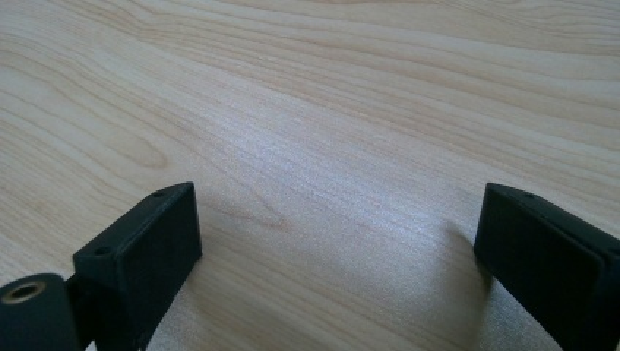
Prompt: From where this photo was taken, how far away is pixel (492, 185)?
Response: I'd estimate 7.8 cm.

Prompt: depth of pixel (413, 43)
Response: It's roughly 14.2 cm from the lens.

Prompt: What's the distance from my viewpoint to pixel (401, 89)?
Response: 12.8 cm.

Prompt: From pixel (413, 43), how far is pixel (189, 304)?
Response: Roughly 13.6 cm in a straight line.

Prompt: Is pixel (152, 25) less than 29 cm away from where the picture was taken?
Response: yes

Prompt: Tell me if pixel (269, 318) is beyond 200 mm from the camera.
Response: no

